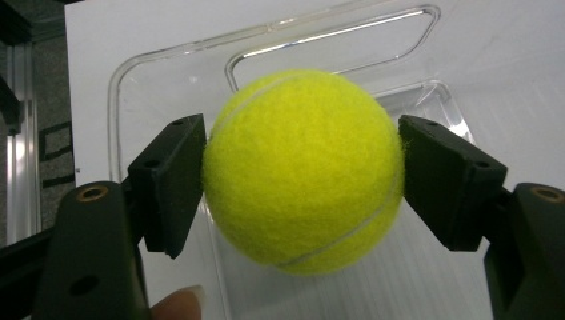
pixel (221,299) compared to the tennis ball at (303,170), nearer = The tennis ball at (303,170).
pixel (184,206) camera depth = 3.2 inches.
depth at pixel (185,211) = 3.3 inches.
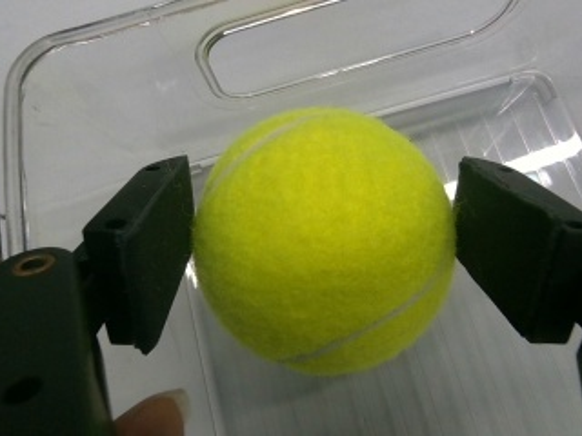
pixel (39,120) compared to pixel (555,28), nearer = Pixel (555,28).
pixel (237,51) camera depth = 6.5 inches.
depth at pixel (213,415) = 5.3 inches.
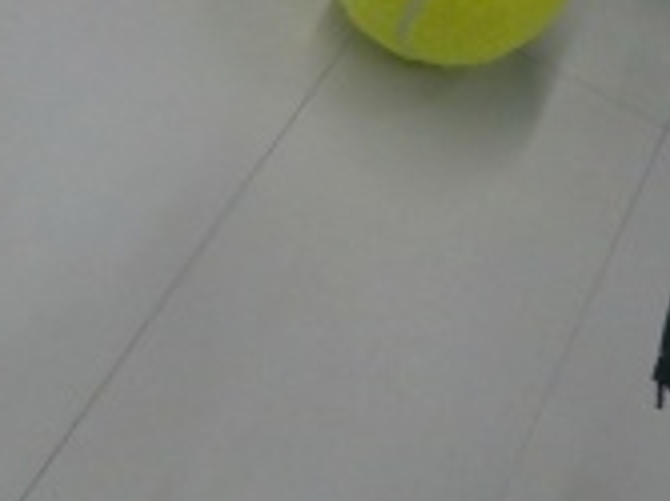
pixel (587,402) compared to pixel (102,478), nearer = Pixel (102,478).
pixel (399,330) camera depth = 8.6 inches.
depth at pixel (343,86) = 9.9 inches.
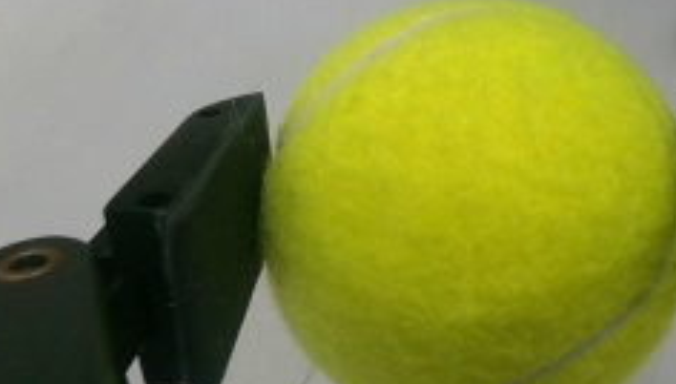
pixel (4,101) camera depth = 8.5 inches.
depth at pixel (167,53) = 8.8 inches.
